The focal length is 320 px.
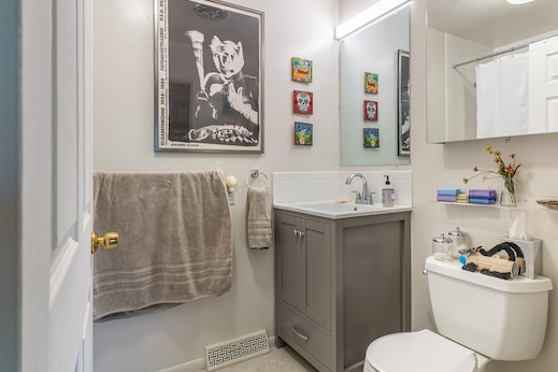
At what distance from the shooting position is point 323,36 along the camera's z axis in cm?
226

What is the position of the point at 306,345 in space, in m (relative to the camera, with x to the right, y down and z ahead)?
(0.16, 0.89, 1.79)

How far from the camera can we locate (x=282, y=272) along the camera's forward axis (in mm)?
2030

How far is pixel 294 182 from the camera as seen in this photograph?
2148mm

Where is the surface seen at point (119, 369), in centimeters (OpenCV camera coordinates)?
(-81, 94, 170)

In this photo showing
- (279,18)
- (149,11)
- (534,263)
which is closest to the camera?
(534,263)

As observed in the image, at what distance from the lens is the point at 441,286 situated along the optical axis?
4.60 ft

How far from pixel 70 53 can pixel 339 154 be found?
202cm

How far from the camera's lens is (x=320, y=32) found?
2.25 meters

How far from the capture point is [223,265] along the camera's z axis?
183cm

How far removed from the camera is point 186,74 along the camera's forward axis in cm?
180

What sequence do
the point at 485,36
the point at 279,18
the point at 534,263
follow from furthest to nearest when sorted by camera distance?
the point at 279,18 > the point at 485,36 > the point at 534,263

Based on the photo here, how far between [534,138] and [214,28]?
1.70 metres

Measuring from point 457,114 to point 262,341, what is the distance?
5.66ft

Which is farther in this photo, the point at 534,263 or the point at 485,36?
the point at 485,36

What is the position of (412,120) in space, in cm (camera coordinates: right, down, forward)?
(77, -37, 180)

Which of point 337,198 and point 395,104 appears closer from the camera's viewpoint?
point 395,104

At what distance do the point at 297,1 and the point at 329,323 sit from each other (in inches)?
79.1

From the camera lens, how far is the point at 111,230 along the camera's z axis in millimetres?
1592

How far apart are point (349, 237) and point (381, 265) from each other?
289 millimetres

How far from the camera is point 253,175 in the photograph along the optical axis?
202 centimetres

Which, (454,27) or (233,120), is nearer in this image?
(454,27)

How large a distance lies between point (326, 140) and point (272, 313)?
1235mm
